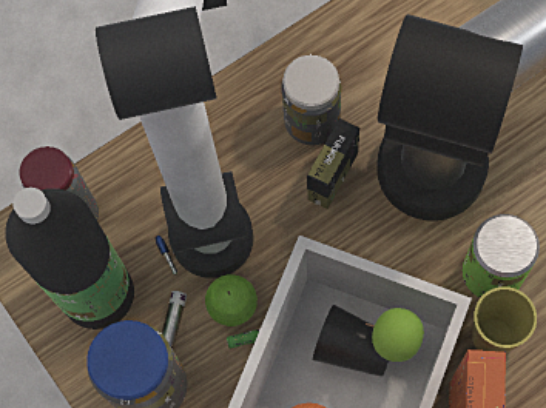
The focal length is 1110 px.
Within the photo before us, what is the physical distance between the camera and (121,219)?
4.477ft

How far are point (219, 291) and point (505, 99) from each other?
437 millimetres

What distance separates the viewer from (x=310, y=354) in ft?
4.241

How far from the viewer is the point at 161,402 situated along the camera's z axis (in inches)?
47.07

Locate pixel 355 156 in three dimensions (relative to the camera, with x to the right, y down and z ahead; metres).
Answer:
(0.101, -0.058, 1.370)

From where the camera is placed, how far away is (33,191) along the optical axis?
1046mm

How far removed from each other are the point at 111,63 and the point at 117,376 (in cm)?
38.3

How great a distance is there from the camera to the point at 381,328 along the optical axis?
118.9cm

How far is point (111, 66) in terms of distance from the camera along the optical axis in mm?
890

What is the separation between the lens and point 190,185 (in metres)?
1.104

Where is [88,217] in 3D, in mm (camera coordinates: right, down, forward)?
(-180, 14, 1111)

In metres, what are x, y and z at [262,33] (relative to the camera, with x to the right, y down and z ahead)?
(-0.019, -0.341, 2.276)

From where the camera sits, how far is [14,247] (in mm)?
1097

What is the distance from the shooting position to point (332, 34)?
1438 mm
